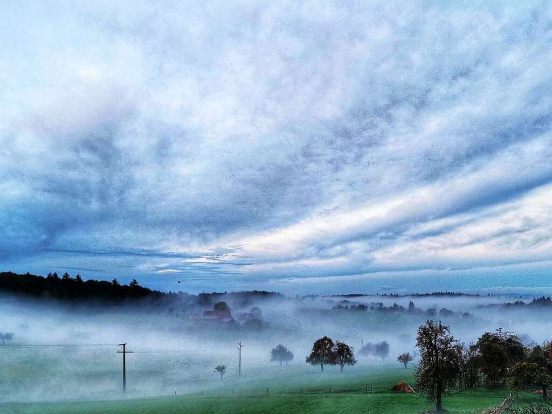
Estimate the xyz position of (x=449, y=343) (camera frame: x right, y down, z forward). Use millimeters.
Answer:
(29223, 22880, 60562)

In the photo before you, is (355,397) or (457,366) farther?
(355,397)

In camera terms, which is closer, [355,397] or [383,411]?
[383,411]

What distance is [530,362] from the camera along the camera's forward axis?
6944 centimetres

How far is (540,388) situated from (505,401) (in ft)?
75.5

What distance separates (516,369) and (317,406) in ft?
117

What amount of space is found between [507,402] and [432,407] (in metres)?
11.4

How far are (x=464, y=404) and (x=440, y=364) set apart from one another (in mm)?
9684

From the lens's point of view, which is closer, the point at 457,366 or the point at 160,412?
the point at 457,366

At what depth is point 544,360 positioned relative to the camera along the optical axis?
7275 cm

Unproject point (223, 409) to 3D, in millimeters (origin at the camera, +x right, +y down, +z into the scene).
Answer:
(-10549, 41049, 73062)

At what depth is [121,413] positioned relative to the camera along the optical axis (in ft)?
241

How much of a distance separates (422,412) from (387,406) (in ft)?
29.5

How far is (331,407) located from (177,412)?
30.7m

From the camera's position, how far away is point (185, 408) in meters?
74.6

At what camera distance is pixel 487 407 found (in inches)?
2185

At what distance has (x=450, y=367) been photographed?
194ft

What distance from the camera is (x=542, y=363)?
71.1 meters

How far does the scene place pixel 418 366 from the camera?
64062 millimetres

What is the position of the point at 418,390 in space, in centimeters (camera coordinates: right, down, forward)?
(2356, 3024, 5953)

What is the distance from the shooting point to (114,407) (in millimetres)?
79375
